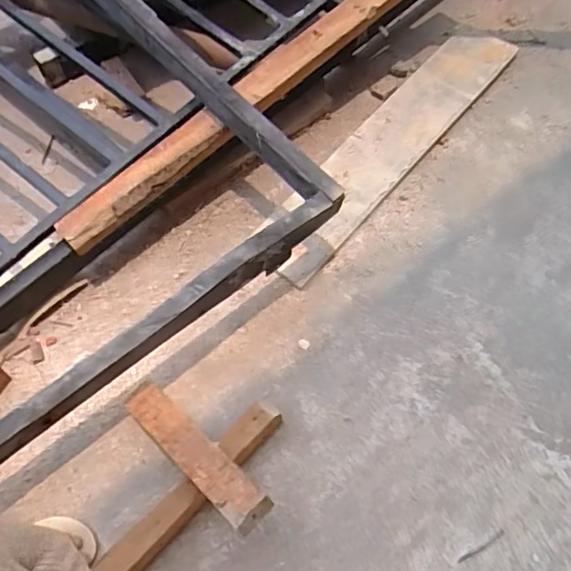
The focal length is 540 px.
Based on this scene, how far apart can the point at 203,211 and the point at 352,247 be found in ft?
0.938

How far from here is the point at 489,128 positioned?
1092mm

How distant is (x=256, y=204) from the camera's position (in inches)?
40.19

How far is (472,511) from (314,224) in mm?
472

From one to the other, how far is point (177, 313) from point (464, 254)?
20.52 inches

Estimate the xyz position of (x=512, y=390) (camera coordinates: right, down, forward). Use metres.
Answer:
(0.352, 0.162, 0.837)

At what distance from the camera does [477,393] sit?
83.2cm

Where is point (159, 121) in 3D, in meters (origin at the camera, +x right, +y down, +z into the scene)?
(-0.224, -0.291, 0.956)

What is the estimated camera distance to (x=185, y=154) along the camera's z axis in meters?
0.908

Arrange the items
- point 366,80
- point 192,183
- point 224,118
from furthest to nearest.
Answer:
point 366,80 → point 192,183 → point 224,118

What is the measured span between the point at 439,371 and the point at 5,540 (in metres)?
0.696

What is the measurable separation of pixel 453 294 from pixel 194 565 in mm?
578

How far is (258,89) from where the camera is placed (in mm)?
946

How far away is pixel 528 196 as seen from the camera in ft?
3.346

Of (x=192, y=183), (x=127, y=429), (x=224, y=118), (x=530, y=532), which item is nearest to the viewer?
(x=530, y=532)

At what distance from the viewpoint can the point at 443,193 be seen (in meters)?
1.026

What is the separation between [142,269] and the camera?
962 mm

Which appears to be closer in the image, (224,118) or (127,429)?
(127,429)

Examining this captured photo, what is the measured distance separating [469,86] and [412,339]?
58.0 cm

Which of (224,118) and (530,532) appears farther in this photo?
(224,118)

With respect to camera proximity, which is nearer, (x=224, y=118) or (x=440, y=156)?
(x=224, y=118)

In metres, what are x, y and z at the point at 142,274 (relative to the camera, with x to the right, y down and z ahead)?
(-0.253, -0.019, 0.958)

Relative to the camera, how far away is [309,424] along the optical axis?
820mm
